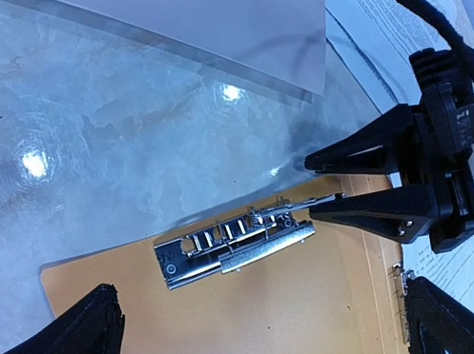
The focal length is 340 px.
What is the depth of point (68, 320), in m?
0.07
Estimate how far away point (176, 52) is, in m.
0.21
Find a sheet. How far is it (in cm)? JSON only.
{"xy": [374, 33], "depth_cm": 33.0}
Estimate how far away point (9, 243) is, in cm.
14.1
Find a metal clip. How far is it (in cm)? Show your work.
Position in the image: (228, 245)
Opposite edges: (241, 215), (258, 259)
Apparent size = √((258 − 241)² + (259 − 215)²) = 47 px
Actual size ≈ 2.9 cm
Depth = focal length × actual size / apparent size = 340 × 2.9 / 47 = 21.0 cm
